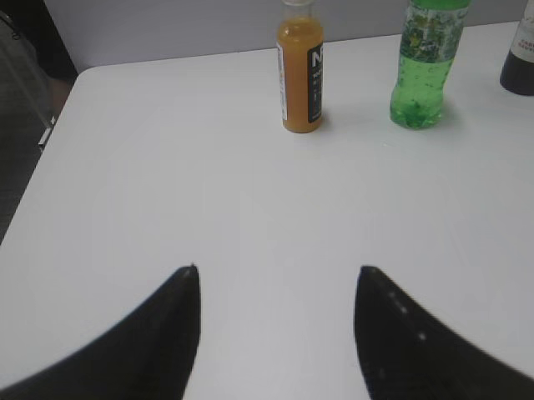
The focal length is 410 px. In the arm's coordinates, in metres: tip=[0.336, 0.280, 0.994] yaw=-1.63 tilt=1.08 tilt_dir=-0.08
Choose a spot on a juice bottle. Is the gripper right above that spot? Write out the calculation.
Juice bottle: pixel (300, 72)
Where the gripper would land: below the image
Error right in the image ~ 0.032 m
Error up in the image ~ 0.315 m
Image right, in the arm's axes = (cos(yaw), sin(yaw)) = (cos(-1.63), sin(-1.63)) = (-0.059, -0.998)
Image up, in the arm's axes = (-sin(yaw), cos(yaw)) = (0.998, -0.059)
Move = error right * image right + error up * image up = 0.032 * (-0.059, -0.998) + 0.315 * (0.998, -0.059) = (0.312, -0.051) m
Goal = tip + move = (0.336, 0.280) + (0.312, -0.051) = (0.648, 0.229) m
Distance to move = sqrt(0.312**2 + (-0.051)**2) = 0.316 m
Lined up (within 0.02 m)? 0.316 >= 0.02, so no
